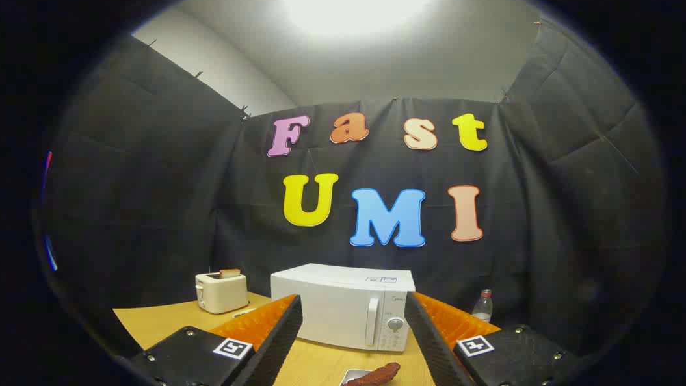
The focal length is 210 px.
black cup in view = nope
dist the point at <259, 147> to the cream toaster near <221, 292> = 1.018 m
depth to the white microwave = 0.452 m
